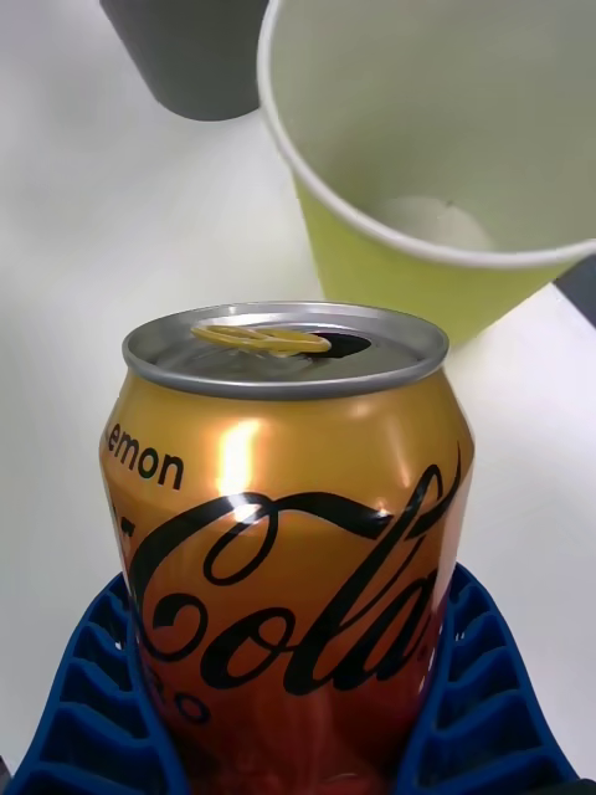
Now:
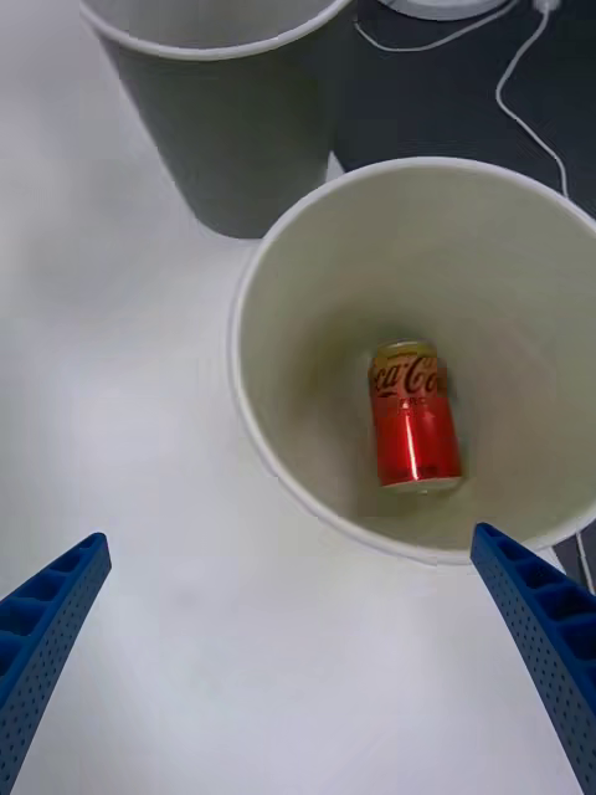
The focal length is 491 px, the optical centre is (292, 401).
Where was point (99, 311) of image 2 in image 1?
[101, 226]
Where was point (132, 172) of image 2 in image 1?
[97, 83]
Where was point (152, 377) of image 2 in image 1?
[171, 278]
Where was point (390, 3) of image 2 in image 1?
out of view
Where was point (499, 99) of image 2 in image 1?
out of view
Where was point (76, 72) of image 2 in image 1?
out of view
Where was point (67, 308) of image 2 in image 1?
[67, 231]
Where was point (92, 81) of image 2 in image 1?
out of view
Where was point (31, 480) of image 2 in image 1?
[75, 403]
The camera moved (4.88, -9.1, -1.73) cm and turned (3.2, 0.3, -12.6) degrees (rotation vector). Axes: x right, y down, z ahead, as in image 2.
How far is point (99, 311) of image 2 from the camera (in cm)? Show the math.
In image 1: (101, 226)
Lens distortion: small
With the camera's turn undone = (101, 226) rotated by (-3.2, -0.3, 12.6) degrees = (141, 219)
Disparity in y = 219 − 311 = -92 px
Pixels from centre = 219 − 401 = -182 px
Depth = (focal length × move down − pixels from centre × move ahead) / disparity = (491 × (-9.1) − (-182) × (-1.73)) / (-92) = (-4468.1 − 314.86) / (-92) = -4782.96 / (-92) = 52.0 cm
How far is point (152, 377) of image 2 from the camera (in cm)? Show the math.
In image 1: (171, 278)
Lens distortion: small
With the camera's turn undone = (171, 278) rotated by (-3.2, -0.3, 12.6) degrees = (196, 283)
Disparity in y = 283 − 377 = -94 px
Pixels from centre = 283 − 401 = -118 px
Depth = (focal length × move down − pixels from centre × move ahead) / disparity = (491 × (-9.1) − (-118) × (-1.73)) / (-94) = (-4468.1 − 204.14) / (-94) = -4672.24 / (-94) = 49.7 cm
